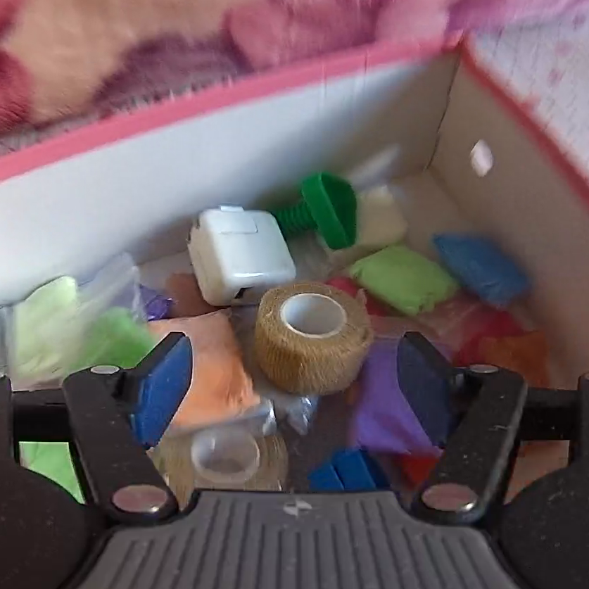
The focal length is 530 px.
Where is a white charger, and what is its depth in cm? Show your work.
Position in the image: (238, 251)
Opposite edges: (192, 269), (283, 238)
Size in pixels = sqrt((283 - 192)^2 + (269 - 238)^2) = 96 px
Physical size: about 4.9 cm
Depth = focal length * physical size / size in pixels = 530 * 4.9 / 96 = 27.1 cm
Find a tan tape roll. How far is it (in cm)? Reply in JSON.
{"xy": [305, 352], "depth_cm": 17.9}
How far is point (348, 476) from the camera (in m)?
0.195
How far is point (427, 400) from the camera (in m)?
0.110
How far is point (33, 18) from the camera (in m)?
0.287
